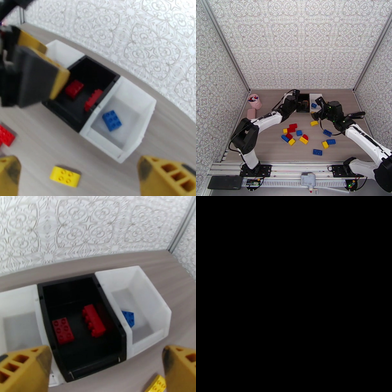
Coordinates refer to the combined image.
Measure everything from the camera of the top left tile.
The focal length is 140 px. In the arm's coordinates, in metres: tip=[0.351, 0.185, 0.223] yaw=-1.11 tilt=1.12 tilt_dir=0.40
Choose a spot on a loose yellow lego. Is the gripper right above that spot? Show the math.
Loose yellow lego: pixel (65, 176)
Where the gripper would land: (70, 177)
Offset right in the image ~ -0.011 m
Offset up in the image ~ 0.002 m
Image right, in the arm's axes = (cos(yaw), sin(yaw)) = (cos(-1.11), sin(-1.11)) = (0.445, -0.896)
Image up, in the arm's axes = (-sin(yaw), cos(yaw)) = (0.896, 0.445)
Move = offset right * image right + offset up * image up = -0.011 * (0.445, -0.896) + 0.002 * (0.896, 0.445) = (-0.003, 0.011) m
Target = tip + move = (0.351, 0.185) + (-0.003, 0.011) = (0.348, 0.196) m
Length of the move = sqrt((-0.003)**2 + 0.011**2) = 0.011 m
Lined up (within 0.02 m)? 0.011 < 0.02, so yes
